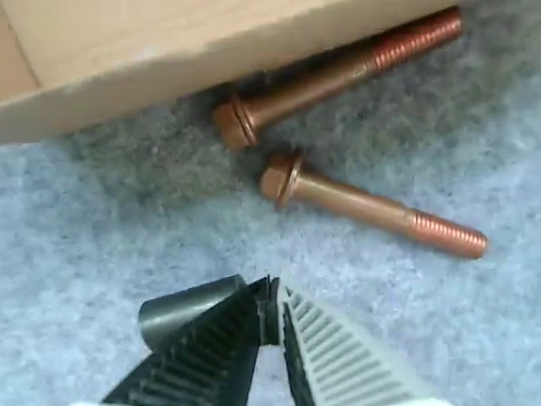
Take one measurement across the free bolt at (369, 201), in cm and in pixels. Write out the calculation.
Real size ≈ 7.1 cm
Edge pixels: (264, 173), (476, 230)
Size in pixels = sqrt((476 - 264)^2 + (230 - 173)^2) = 220 px
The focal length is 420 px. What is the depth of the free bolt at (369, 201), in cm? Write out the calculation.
Distance = focal length * real size / size in pixels = 420 * 7.1 / 220 = 13.6 cm
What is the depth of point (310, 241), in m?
0.141
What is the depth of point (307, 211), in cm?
13.8
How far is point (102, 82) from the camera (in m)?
0.071
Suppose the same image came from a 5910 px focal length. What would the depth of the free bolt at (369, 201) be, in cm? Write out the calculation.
Distance = focal length * real size / size in pixels = 5910 * 7.1 / 220 = 190.7 cm
